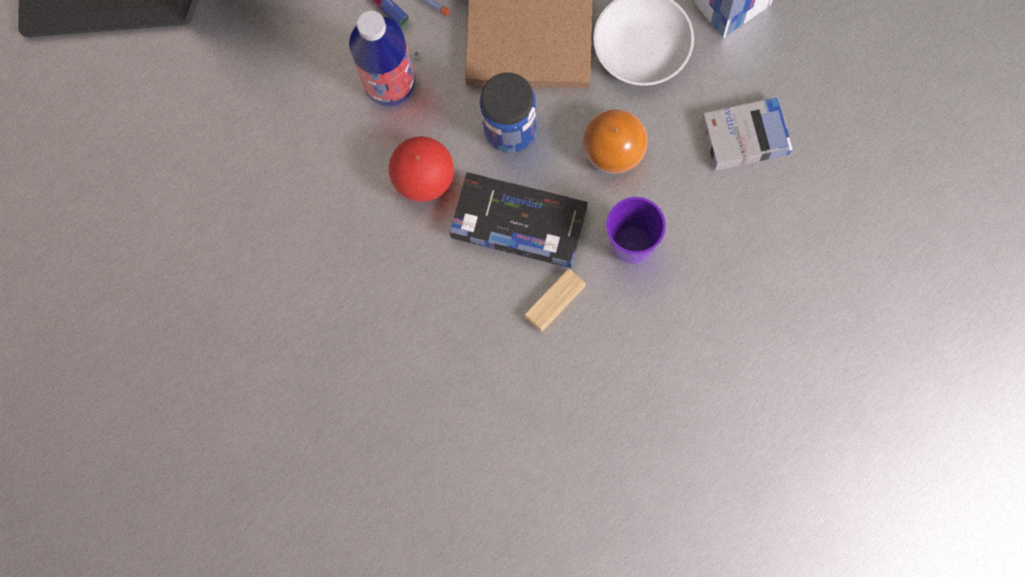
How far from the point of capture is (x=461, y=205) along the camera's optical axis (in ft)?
5.74

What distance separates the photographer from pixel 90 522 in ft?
5.61

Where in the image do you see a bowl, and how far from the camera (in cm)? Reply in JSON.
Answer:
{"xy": [643, 40], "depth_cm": 181.2}

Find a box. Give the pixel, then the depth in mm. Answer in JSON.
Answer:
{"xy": [746, 133], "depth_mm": 1758}

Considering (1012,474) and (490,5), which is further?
(490,5)

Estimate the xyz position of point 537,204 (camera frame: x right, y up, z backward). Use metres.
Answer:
(0.030, 0.099, -1.746)

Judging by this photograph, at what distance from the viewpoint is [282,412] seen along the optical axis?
173.1 centimetres

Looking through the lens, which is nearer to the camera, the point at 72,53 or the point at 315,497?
the point at 315,497

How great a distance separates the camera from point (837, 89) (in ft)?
5.89

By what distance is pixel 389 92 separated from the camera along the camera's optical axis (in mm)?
1764

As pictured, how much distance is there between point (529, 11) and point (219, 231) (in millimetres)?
460

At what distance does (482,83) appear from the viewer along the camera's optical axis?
1.80 metres

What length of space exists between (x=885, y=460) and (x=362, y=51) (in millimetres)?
755

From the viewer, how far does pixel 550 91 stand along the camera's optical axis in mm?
1806

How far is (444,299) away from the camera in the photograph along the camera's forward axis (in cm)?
175.4

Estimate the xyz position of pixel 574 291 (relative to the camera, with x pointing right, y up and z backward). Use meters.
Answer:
(0.072, -0.003, -1.733)

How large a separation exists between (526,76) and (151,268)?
50.3 cm

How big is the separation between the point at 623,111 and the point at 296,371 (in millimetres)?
489
